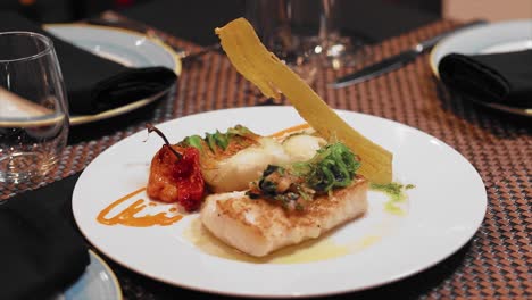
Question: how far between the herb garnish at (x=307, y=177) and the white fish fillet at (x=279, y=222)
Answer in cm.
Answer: Approximately 4.7cm.

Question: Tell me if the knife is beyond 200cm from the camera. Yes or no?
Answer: No.

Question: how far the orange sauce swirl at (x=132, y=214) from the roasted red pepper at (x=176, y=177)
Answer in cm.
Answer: Approximately 4.2cm.

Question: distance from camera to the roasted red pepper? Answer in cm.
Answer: Approximately 79.1cm.

